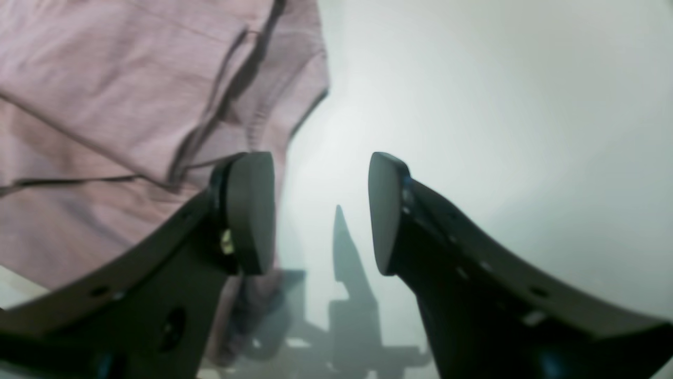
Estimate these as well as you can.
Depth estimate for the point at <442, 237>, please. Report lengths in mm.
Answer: Roughly 66 mm
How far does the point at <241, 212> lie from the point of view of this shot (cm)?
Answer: Roughly 8.0 cm
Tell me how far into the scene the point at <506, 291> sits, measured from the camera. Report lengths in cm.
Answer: Roughly 5.2 cm
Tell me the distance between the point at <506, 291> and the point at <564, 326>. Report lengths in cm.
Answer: Roughly 1.0 cm
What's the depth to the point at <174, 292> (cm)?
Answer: Roughly 6.6 cm
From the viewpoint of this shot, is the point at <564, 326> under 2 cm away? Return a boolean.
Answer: False
